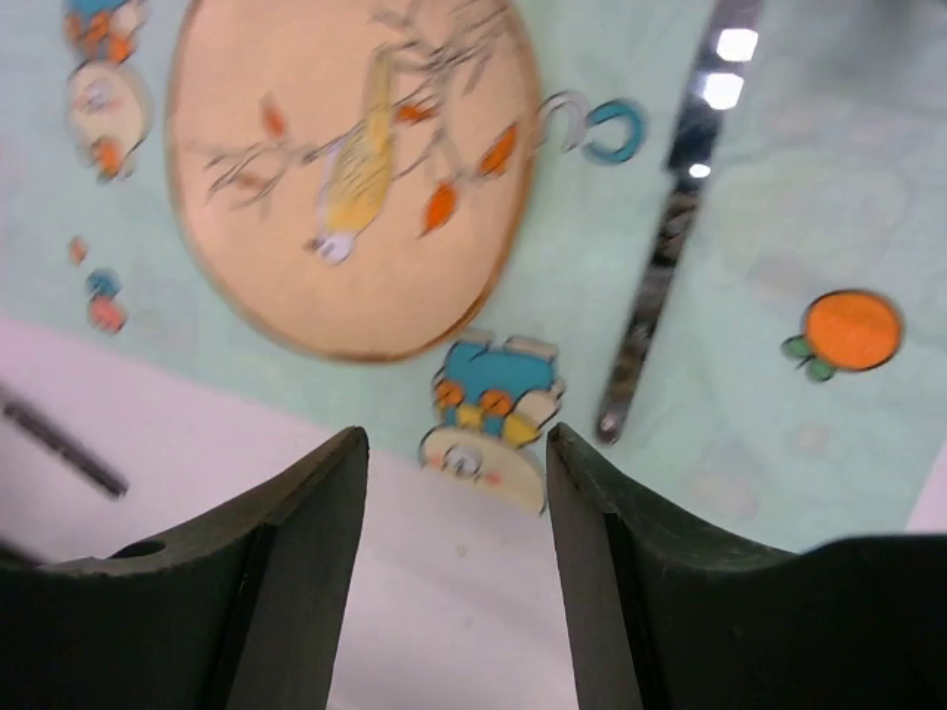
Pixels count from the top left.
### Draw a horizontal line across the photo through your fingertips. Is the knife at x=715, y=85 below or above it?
Above.

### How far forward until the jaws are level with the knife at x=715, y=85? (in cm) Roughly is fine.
Roughly 15 cm.

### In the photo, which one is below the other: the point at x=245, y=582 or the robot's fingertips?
The point at x=245, y=582.

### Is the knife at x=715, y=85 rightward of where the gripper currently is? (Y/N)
Y.

